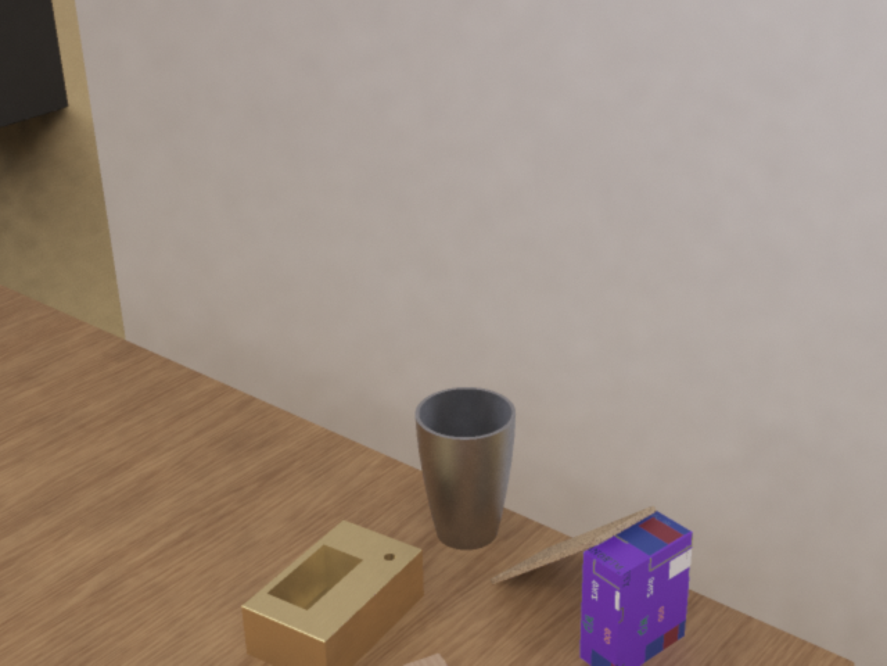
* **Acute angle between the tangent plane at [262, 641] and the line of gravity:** 0 degrees
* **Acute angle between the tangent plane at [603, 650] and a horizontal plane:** 90 degrees
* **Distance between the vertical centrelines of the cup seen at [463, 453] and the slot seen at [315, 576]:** 145mm
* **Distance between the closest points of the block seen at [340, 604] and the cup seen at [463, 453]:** 49mm
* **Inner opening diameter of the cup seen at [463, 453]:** 68mm
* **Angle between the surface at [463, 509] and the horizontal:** 81 degrees
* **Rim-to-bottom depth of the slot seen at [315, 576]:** 37mm
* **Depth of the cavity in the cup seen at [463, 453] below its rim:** 101mm
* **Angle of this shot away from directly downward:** 62 degrees
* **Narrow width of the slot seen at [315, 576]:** 34mm
